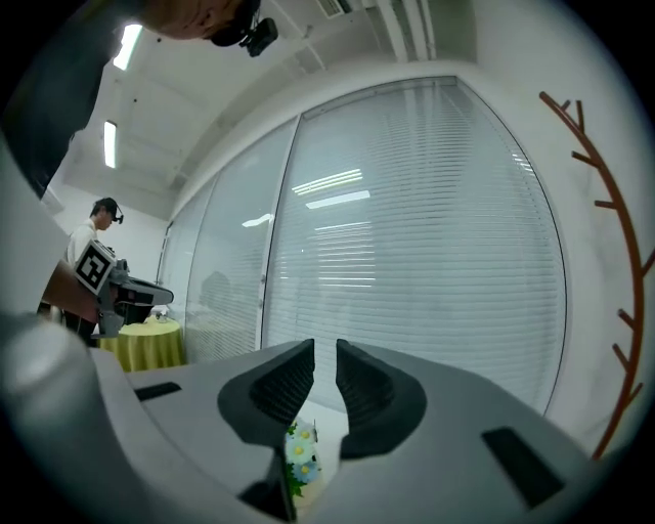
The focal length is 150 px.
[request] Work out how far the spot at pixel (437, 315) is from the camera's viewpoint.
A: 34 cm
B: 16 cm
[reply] A
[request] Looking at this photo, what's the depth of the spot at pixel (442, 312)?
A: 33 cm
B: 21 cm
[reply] A
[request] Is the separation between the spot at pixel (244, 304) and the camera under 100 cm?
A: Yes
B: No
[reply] A
